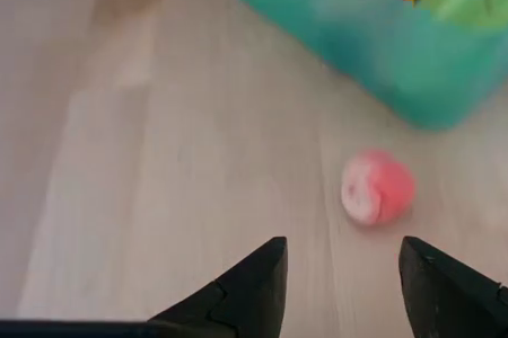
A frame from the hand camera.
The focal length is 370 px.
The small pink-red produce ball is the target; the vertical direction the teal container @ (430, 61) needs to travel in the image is down.
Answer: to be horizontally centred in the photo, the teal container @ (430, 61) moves left.
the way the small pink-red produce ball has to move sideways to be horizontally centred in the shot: left.
